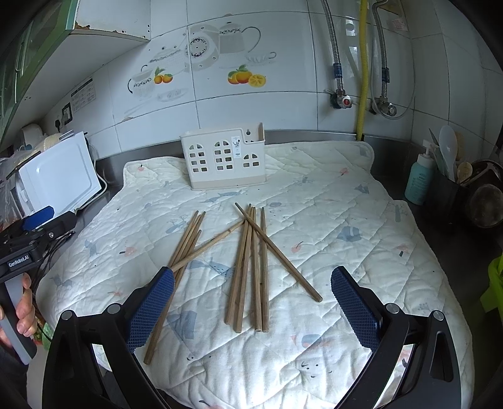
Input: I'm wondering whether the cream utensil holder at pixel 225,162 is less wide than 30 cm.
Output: Yes.
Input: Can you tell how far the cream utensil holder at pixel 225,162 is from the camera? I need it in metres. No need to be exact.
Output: The depth is 0.43 m.
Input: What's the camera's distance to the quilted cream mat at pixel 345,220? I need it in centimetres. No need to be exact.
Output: It's about 32 cm away.
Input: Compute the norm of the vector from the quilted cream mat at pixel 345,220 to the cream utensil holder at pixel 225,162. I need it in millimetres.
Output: Close to 290 mm.
